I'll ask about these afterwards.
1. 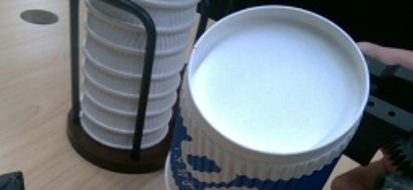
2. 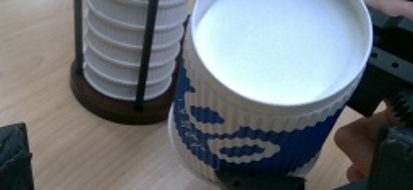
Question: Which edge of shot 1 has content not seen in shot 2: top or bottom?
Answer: top

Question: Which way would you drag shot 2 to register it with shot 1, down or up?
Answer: down

